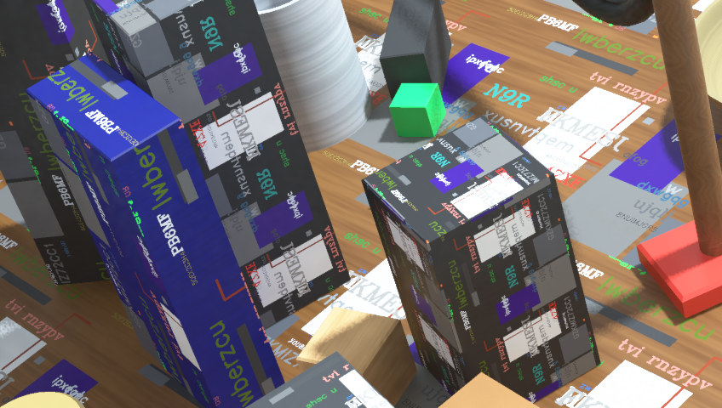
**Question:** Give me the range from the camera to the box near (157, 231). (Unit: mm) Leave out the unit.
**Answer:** 893

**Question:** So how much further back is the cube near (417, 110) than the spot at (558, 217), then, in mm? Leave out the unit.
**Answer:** 238

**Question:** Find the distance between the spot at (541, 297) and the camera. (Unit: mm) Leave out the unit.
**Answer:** 895

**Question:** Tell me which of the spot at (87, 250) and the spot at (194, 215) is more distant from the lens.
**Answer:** spot at (87, 250)

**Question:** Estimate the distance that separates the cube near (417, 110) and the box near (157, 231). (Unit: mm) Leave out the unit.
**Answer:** 266

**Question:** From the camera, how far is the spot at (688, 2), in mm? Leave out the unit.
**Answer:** 863

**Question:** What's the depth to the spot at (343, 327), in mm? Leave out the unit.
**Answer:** 947

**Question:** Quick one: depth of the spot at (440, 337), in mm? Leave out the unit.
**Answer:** 907

